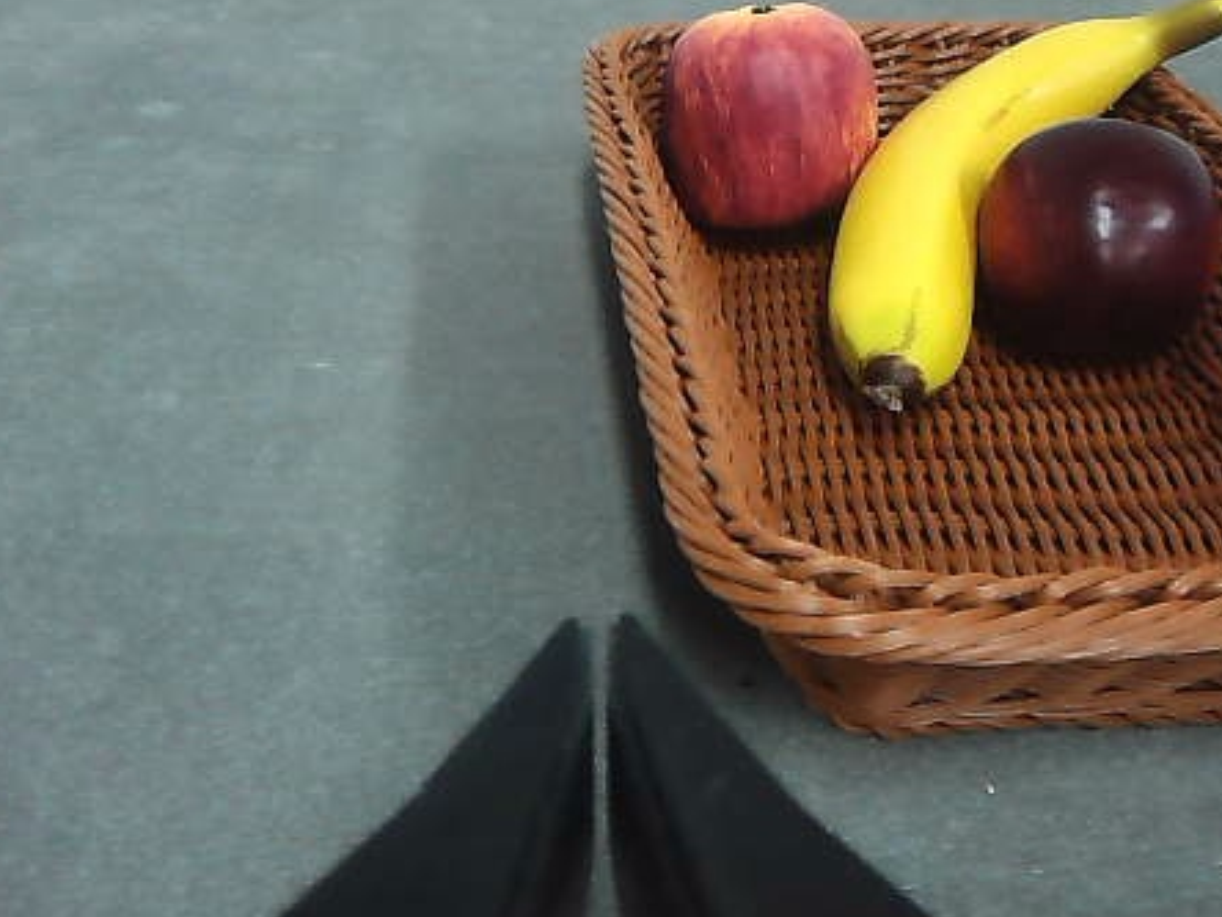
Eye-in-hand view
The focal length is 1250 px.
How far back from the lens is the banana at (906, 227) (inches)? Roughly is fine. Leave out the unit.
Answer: 14
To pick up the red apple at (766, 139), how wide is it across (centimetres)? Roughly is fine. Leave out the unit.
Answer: 7
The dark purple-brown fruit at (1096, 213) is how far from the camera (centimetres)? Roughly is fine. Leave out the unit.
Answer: 33
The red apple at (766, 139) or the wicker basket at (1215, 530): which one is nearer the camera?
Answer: wicker basket
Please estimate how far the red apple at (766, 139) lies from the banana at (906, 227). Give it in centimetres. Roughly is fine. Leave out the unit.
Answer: 6
